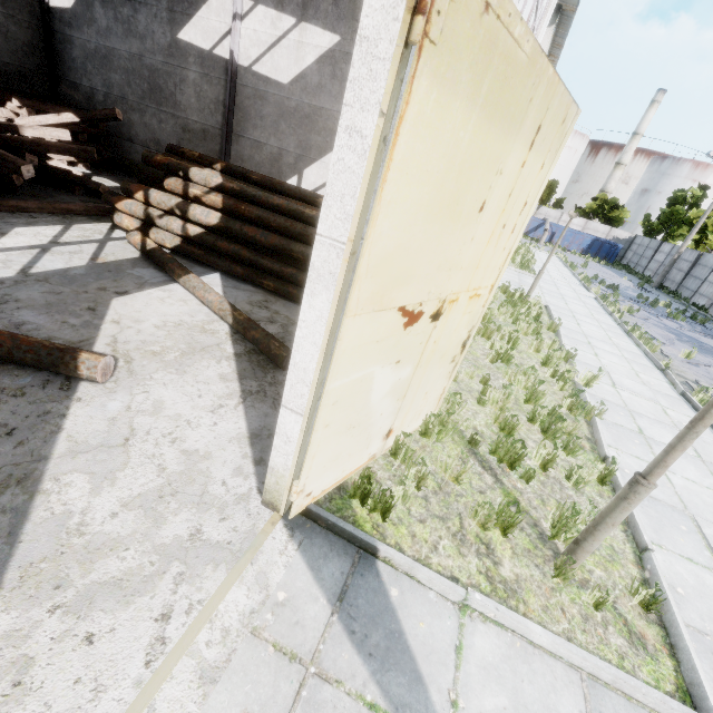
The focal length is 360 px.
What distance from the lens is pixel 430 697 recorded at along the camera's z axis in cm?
249

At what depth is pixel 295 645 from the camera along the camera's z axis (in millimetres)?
2547

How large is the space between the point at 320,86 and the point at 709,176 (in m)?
82.3

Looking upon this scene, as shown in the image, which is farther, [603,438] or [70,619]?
[603,438]

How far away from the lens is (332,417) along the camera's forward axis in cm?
284

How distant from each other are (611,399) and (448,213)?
24.5 ft

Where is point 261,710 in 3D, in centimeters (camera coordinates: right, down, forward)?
(-59, 220, 222)

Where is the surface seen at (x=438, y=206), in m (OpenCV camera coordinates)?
(0.55, -1.01, 2.41)

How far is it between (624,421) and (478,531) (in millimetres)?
5161

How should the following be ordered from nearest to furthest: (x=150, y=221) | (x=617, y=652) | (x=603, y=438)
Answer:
(x=617, y=652)
(x=603, y=438)
(x=150, y=221)

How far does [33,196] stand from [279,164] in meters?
6.49

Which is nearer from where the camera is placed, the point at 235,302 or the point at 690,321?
the point at 235,302

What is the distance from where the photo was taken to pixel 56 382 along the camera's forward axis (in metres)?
3.91

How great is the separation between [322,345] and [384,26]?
1.67 metres

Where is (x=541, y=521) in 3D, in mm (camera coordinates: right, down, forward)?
(2179, 1943, 4188)

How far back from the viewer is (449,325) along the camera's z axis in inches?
147

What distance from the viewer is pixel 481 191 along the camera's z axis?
9.02 feet

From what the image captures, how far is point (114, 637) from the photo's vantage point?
225 centimetres

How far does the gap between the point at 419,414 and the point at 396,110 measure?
3420 millimetres

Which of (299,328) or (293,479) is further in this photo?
(293,479)

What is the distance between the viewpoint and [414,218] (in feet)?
7.47

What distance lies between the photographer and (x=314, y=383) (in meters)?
2.55

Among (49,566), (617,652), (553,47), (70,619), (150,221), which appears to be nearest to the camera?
(70,619)
